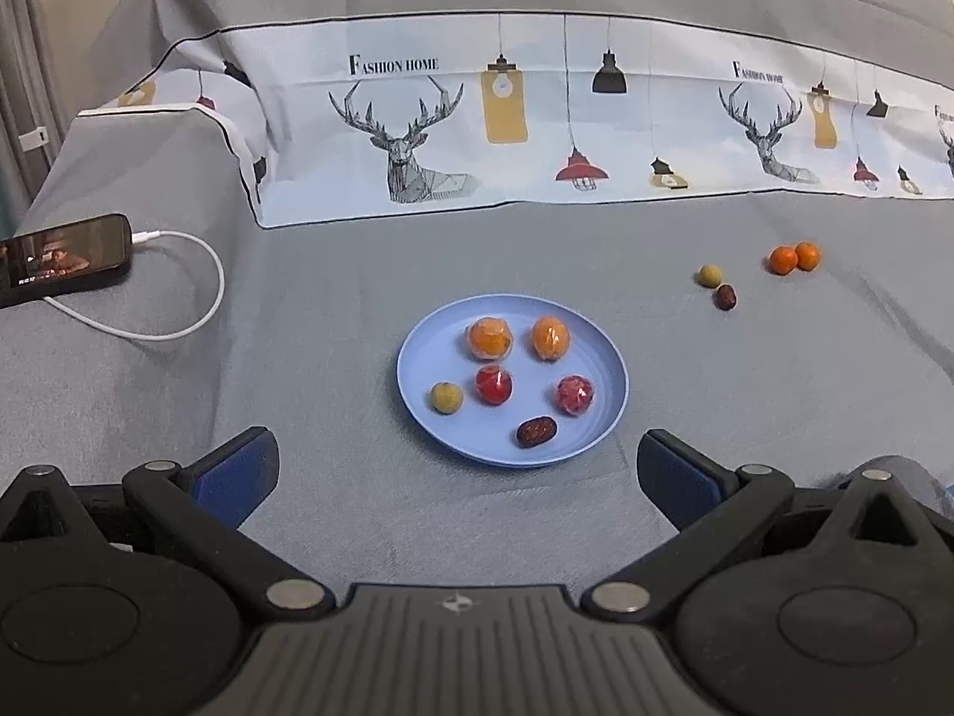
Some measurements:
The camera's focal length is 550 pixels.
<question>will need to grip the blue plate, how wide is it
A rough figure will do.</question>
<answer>20 centimeters.</answer>
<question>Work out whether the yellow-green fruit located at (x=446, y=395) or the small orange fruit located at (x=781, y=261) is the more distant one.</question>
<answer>The small orange fruit.</answer>
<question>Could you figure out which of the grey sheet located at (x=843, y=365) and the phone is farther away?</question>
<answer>The grey sheet.</answer>
